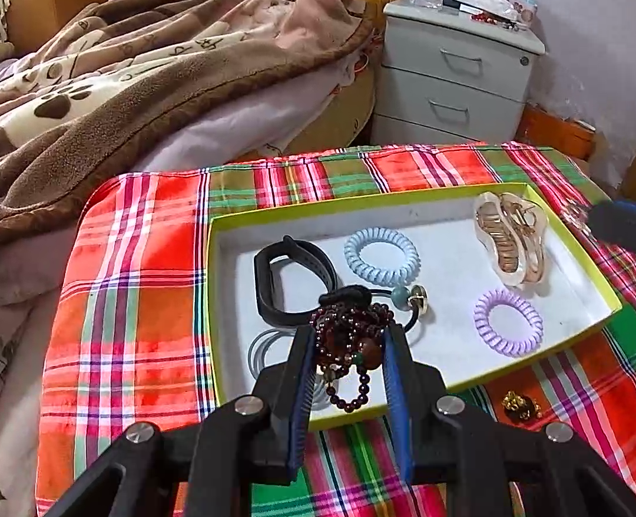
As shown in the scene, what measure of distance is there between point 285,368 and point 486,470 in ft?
0.186

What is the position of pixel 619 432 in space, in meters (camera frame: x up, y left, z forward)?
(-0.127, -0.206, 0.165)

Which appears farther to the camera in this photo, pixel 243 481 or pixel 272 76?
pixel 272 76

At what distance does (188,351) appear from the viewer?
215 millimetres

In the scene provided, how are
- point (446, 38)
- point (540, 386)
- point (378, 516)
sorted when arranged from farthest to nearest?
point (446, 38) > point (540, 386) > point (378, 516)

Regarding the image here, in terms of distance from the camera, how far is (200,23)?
32.01 inches

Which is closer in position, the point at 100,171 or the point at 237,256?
the point at 237,256

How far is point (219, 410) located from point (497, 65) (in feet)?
2.990

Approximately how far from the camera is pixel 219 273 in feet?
0.809

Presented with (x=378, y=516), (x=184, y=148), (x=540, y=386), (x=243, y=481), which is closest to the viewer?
(x=243, y=481)

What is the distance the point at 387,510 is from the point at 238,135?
1.601 ft

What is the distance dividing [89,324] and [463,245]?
0.958ft

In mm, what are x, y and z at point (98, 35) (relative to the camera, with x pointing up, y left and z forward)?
(674, 704, 813)

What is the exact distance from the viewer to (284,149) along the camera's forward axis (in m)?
0.620

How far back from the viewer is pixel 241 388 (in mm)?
197

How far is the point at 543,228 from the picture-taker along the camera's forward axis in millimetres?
234

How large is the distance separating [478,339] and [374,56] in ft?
2.730

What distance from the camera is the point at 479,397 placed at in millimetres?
195

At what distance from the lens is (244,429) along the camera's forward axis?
2.86 inches

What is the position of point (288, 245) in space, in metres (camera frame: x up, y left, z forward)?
(0.009, 0.021, 0.254)

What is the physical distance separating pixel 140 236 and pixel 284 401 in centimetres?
24.2

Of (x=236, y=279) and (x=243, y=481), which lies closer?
(x=243, y=481)

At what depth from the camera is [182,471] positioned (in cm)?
6.8
